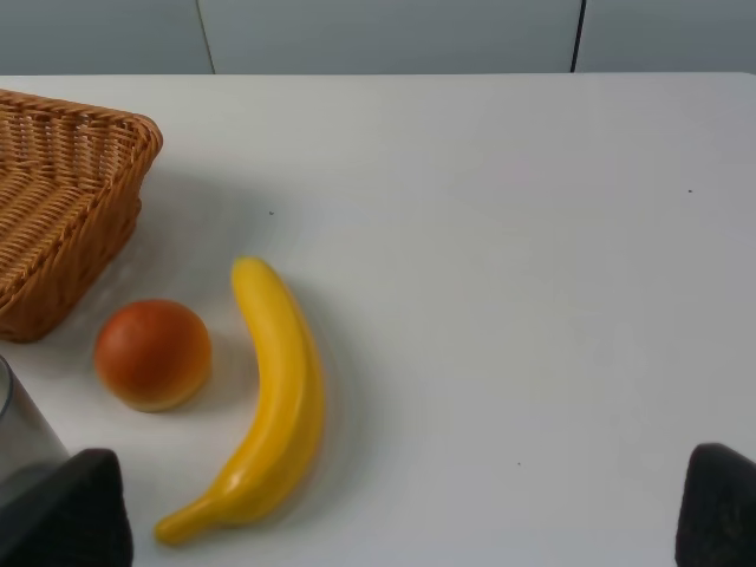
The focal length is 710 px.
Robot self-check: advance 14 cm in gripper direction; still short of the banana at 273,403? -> Yes
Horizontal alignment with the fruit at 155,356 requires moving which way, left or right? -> Horizontally, the fruit at 155,356 is offset from the gripper to the left.
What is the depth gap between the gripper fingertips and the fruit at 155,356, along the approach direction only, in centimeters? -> The gripper's remaining advance to be level with the fruit at 155,356 is 25.9 cm.
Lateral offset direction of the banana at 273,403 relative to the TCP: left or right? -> Measured against the claw, the banana at 273,403 lies left.
